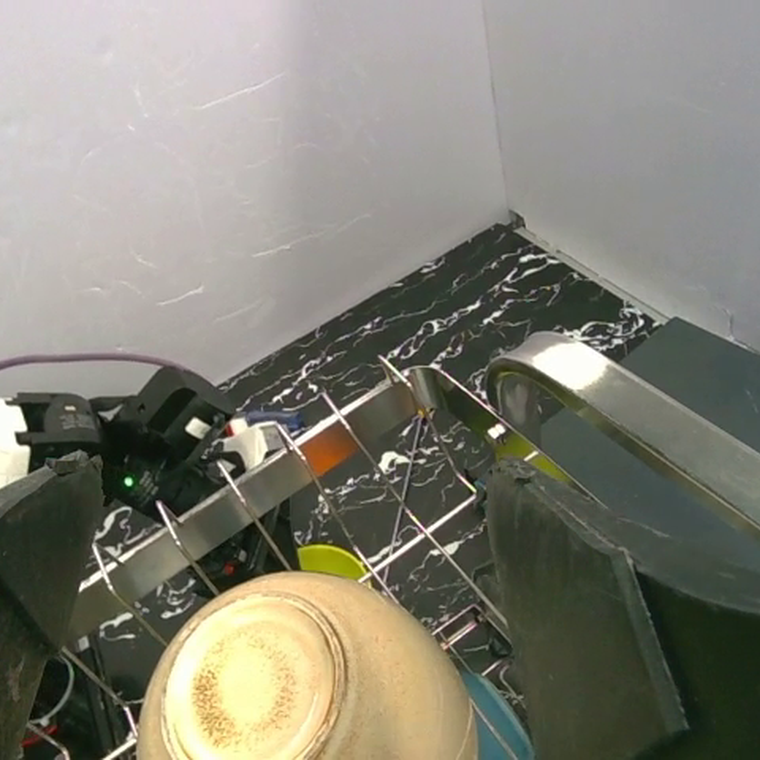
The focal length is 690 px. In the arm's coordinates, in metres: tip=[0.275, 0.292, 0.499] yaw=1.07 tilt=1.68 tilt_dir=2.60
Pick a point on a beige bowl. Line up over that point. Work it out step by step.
Beige bowl: pixel (301, 672)
Spot straight below the gripper: (381, 651)
Gap right in the picture ≈ -0.023 m
Gap up in the picture ≈ -0.007 m
Picture right, in the arm's axes = (cos(yaw), sin(yaw)) = (cos(1.07), sin(1.07)) = (0.480, 0.877)
Picture up, in the arm's axes = (-sin(yaw), cos(yaw)) = (-0.877, 0.480)
Move = gap right * picture right + gap up * picture up = -0.023 * (0.480, 0.877) + (-0.007) * (-0.877, 0.480) = (-0.005, -0.024) m
Goal = tip + move = (0.275, 0.292) + (-0.005, -0.024) = (0.270, 0.268) m
Length of the move = sqrt((-0.005)^2 + (-0.024)^2) = 0.025 m
Lined up to begin with (within 0.02 m)? 0.025 >= 0.02, so no
